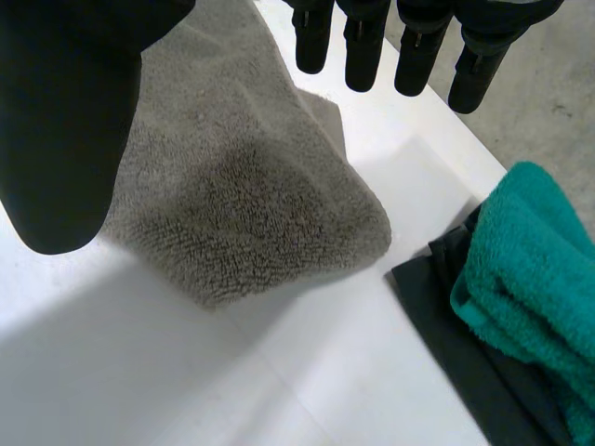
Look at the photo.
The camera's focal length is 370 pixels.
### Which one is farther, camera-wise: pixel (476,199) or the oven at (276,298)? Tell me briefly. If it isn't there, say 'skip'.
skip

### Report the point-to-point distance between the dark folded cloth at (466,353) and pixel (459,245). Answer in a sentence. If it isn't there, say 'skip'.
The distance separating the dark folded cloth at (466,353) and pixel (459,245) is roughly 7.8 cm.

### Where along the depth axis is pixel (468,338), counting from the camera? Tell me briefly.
Pixel (468,338) appears at a camera distance of 26.9 cm.

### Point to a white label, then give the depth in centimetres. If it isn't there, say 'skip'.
skip

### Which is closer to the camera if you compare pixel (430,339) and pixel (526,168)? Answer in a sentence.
When pixel (430,339) and pixel (526,168) are compared by distance to the camera, the closer is pixel (430,339).

